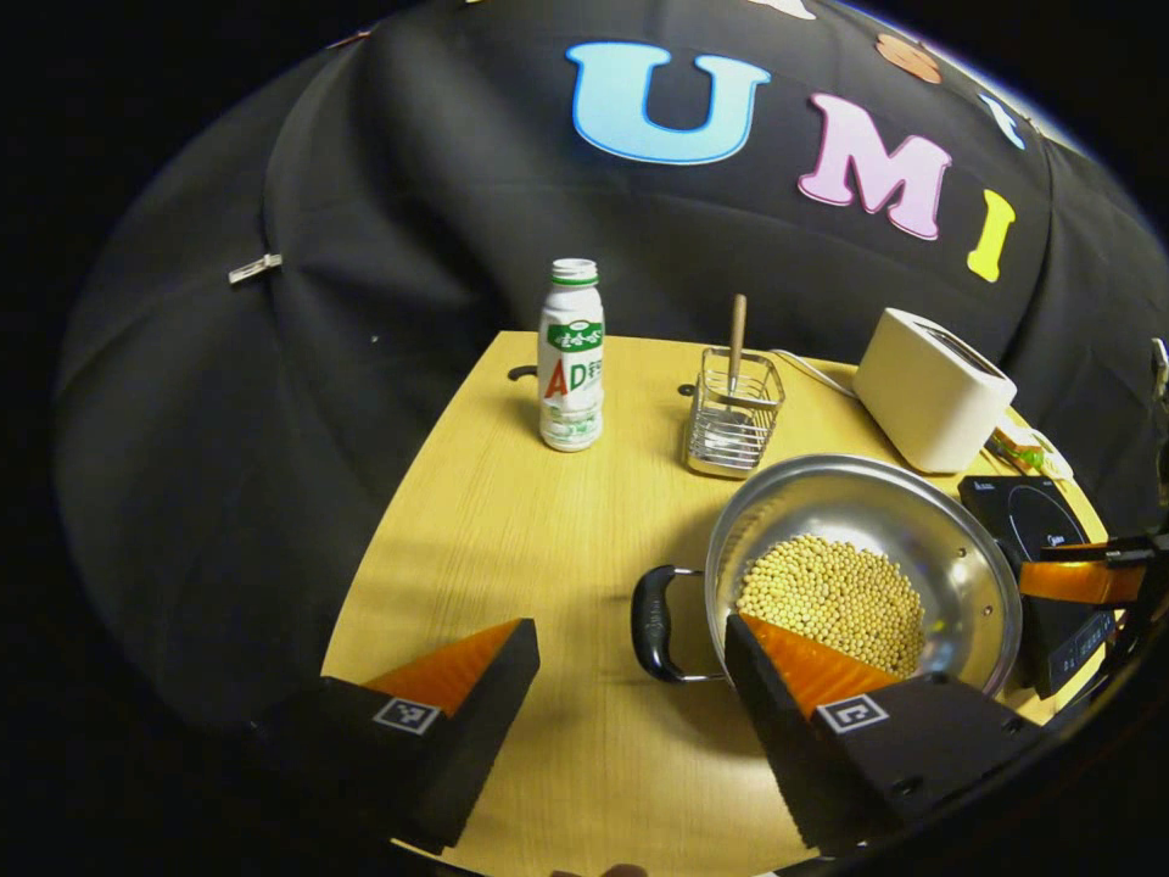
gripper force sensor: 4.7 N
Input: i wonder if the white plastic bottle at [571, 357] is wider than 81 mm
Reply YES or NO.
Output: NO.
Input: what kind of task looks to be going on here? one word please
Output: cooking
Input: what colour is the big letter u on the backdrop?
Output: the letter u is light blue.
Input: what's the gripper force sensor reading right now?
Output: the gripper force sensor reads 4.7 N.
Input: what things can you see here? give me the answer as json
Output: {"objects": ["bottle", "wire basket", "wooden-handled utensil", "toaster", "metal pot", "beans", "induction cooktop", "table", "curtain", "letters", "gripper"]}
